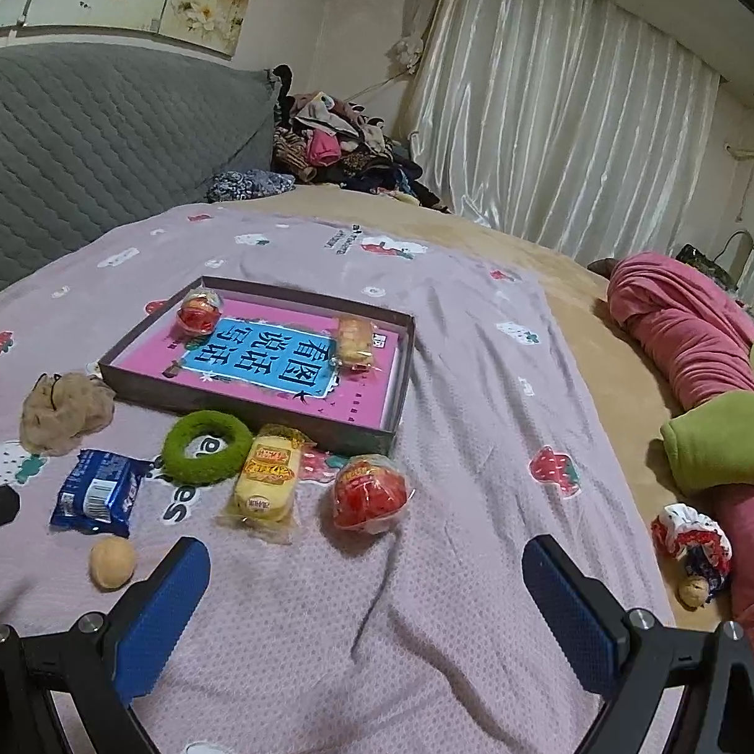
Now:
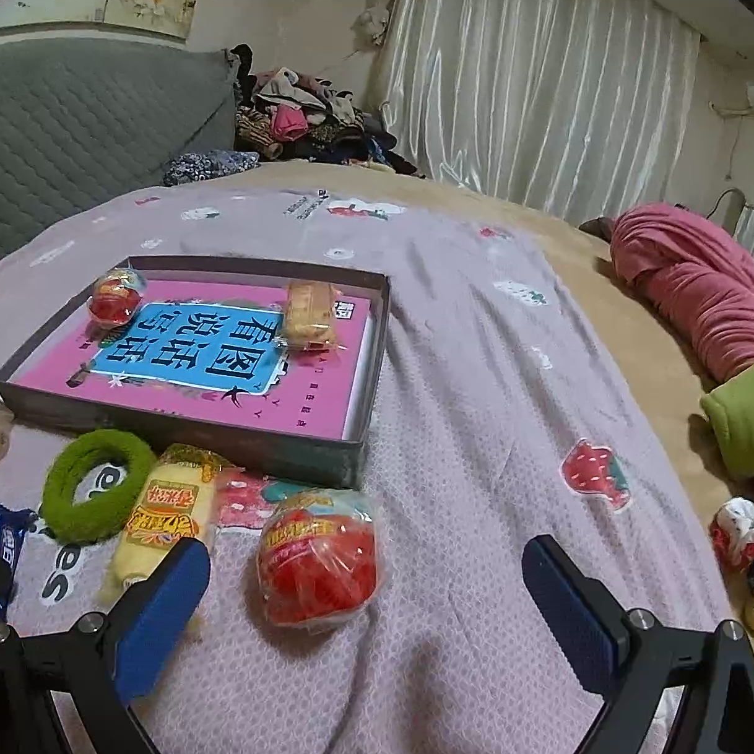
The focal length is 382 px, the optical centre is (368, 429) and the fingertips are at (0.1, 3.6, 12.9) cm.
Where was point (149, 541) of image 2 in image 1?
[262, 478]
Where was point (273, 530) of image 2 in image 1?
[347, 472]
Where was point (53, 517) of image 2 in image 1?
[175, 465]
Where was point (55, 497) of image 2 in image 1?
[175, 452]
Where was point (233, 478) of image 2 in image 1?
[306, 451]
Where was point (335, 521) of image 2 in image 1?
[383, 468]
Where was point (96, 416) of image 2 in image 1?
[194, 400]
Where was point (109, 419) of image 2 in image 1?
[206, 403]
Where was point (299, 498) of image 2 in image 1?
[360, 458]
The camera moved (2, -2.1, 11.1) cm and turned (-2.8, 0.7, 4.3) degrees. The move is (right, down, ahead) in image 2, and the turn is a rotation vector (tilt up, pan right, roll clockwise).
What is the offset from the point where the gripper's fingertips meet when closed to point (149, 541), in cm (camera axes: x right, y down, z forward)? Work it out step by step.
Same point in image 1: (262, 478)
Lens distortion: too large to triangulate
Depth ≈ 13.7 cm
Right of the camera ≈ -9.2 cm
Down from the camera ≈ 4.7 cm
From the fingertips = (right, down, depth) - fingertips = (-9.2, 4.7, 13.7) - (0.1, 3.6, 12.9) = (-9.3, 1.1, 0.8) cm
Between the fingers? no
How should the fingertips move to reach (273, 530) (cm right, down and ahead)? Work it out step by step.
Same point in image 1: (347, 472)
Lens distortion: small
With the camera's turn undone = (347, 472) rotated by (2.8, -0.7, -4.3) degrees = (345, 455)
Shift in y = 455 - 530 = -75 px
Pixels from centre = 455 - 429 = 26 px
Depth = (focal length · move down - pixels from centre · move ahead) / shift = (382 · (-2.1) - 26 · 11.1) / (-75) = (-802.2 - 288.6) / (-75) = -1090.8 / (-75) = 14.5 cm
Right of the camera ≈ -3.8 cm
Down from the camera ≈ 4.0 cm
From the fingertips = (right, down, depth) - fingertips = (-3.8, 4.0, 14.5) - (0.1, 3.6, 12.9) = (-3.9, 0.4, 1.6) cm
Between the fingers? maybe
